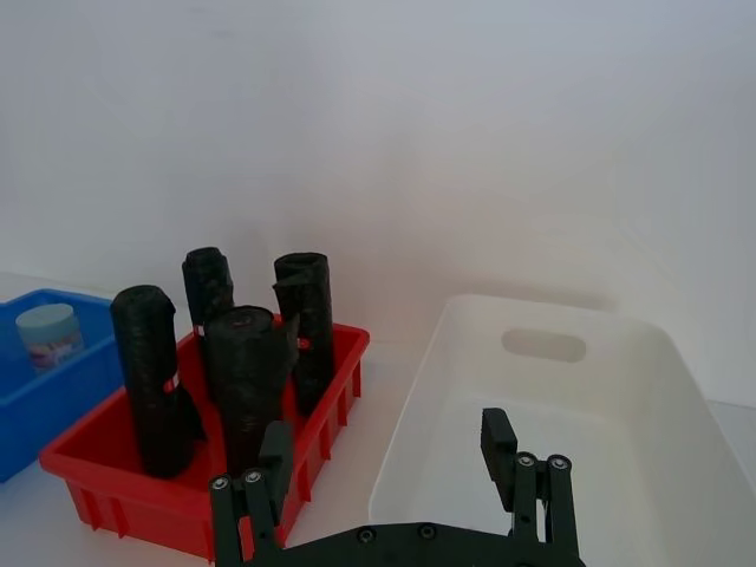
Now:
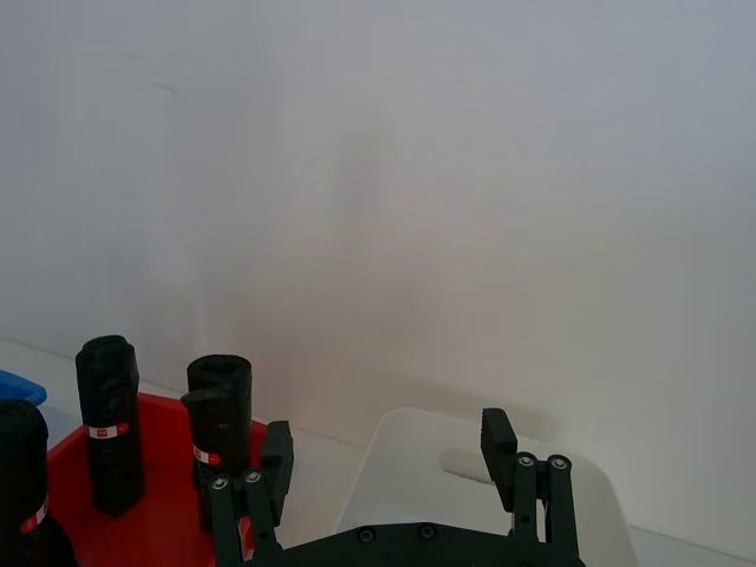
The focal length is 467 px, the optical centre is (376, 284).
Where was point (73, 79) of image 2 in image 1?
[145, 42]
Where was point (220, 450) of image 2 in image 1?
[308, 334]
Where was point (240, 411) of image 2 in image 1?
[322, 297]
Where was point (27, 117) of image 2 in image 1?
[110, 84]
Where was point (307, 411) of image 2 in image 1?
[377, 323]
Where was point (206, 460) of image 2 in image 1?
[298, 344]
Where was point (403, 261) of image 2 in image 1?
[452, 165]
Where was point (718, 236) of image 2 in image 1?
out of view
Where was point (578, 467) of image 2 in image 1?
[634, 330]
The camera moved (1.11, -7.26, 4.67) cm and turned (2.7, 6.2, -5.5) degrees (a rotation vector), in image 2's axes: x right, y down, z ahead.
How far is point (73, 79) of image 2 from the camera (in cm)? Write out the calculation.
In image 1: (145, 42)
Lens distortion: small
With the camera's turn undone = (145, 42) rotated by (-2.7, -6.2, 5.5) degrees = (110, 32)
Shift in y = 32 − 79 = -47 px
Pixels from centre = 32 − 284 = -252 px
Depth = (focal length × move down − pixels from centre × move ahead) ÷ shift = (467 × (-7.26) − (-252) × 4.67) ÷ (-47) = (-3390.42 − (-1176.84)) ÷ (-47) = -2213.58 ÷ (-47) = 47.1 cm
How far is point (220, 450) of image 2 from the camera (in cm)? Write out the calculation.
In image 1: (308, 334)
Lens distortion: small
With the camera's turn undone = (308, 334) rotated by (-2.7, -6.2, 5.5) degrees = (249, 348)
Shift in y = 348 − 450 = -102 px
Pixels from centre = 348 − 284 = 64 px
Depth = (focal length × move down − pixels from centre × move ahead) ÷ shift = (467 × (-7.26) − 64 × 4.67) ÷ (-102) = (-3390.42 − 298.88) ÷ (-102) = -3689.3 ÷ (-102) = 36.2 cm
